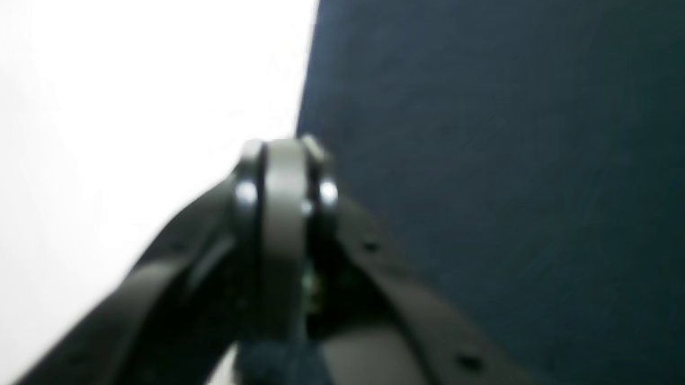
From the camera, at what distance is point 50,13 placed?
0.232 meters

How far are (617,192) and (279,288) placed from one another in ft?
0.581

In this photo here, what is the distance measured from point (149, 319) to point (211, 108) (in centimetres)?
16.8

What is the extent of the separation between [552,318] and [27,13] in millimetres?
284

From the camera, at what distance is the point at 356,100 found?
0.225 meters

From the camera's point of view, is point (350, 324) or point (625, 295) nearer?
point (350, 324)

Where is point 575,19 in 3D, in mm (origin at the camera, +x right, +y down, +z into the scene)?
(103, -78, 237)

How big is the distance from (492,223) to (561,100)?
0.209 ft

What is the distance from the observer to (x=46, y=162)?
0.212 metres

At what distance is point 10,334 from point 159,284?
17.5 centimetres

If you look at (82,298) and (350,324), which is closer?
(350,324)

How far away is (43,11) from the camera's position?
0.761ft

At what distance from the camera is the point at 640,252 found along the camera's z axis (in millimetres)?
216

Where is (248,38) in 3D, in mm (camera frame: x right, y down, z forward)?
(-45, -73, 229)

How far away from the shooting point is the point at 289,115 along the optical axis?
220mm

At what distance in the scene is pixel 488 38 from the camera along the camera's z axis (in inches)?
9.26

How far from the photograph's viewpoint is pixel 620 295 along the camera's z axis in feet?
0.697

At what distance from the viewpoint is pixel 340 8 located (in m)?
0.234

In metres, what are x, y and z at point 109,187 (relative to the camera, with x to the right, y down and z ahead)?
(-0.106, -0.003, 0.210)

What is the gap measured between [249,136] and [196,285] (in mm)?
146

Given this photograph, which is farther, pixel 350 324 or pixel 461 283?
pixel 461 283
